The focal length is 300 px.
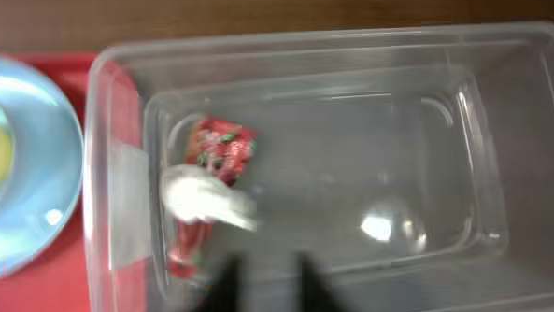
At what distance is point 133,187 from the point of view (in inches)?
8.53

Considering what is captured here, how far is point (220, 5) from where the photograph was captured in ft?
0.972

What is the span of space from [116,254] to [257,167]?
13.5 cm

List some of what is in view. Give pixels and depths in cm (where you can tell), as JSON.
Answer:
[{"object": "small white crumpled tissue", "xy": [202, 196], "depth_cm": 23.5}, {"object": "red crinkled snack wrapper", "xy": [218, 147], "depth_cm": 26.0}, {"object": "clear plastic rectangular tub", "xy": [348, 42]}]

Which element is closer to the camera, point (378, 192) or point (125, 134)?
point (125, 134)

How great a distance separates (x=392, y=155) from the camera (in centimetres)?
29.3

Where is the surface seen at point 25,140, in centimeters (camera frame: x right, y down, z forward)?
(-21.0, -1.3, 24.5)

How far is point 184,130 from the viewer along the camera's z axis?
0.273 meters

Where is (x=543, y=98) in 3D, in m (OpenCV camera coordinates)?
(0.195, -0.042, 0.225)

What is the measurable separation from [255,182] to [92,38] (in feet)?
0.675

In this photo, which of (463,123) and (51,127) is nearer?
(51,127)

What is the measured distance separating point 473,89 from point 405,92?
0.062 meters

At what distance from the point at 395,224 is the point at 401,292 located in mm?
61

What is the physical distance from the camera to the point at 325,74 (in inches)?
11.52

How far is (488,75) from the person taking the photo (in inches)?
10.66

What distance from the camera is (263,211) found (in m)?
0.275

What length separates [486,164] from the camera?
0.293 m

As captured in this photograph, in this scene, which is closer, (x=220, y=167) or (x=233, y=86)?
(x=220, y=167)
